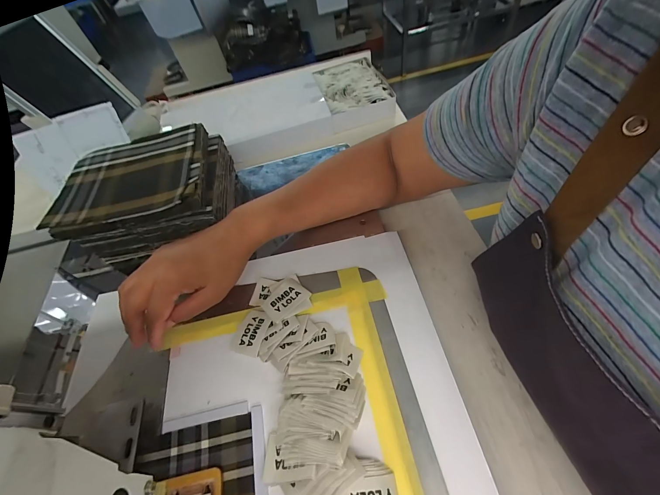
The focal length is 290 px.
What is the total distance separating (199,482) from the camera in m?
0.248

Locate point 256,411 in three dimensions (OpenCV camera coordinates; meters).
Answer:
(-0.069, 0.155, 0.277)

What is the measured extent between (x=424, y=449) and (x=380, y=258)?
192 mm

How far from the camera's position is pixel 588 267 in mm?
188

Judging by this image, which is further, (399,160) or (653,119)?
(399,160)

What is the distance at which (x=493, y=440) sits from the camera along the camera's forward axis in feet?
0.840

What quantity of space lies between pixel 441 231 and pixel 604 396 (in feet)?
0.816

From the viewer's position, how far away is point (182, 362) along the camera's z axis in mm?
316

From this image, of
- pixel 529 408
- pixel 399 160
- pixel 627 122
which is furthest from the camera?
pixel 399 160

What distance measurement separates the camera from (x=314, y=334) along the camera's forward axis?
0.964ft

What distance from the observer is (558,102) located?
0.644 ft

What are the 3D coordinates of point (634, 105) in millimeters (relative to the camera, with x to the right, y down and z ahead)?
(173, -81, 167)

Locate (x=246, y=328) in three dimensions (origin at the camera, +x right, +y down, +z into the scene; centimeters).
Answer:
(-8.9, 8.7, 31.5)

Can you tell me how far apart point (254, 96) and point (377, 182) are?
1.813ft

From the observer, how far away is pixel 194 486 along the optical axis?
0.809ft

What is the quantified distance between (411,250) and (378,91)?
12.85 inches

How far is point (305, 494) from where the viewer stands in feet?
0.744

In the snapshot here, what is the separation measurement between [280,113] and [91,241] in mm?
596

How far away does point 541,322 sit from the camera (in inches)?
7.79

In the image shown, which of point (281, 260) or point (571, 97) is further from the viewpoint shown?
point (281, 260)

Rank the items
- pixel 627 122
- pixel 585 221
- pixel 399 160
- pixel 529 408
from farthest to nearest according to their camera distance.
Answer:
pixel 399 160
pixel 529 408
pixel 585 221
pixel 627 122

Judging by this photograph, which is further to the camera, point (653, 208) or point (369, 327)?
point (369, 327)

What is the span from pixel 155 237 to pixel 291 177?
211 millimetres
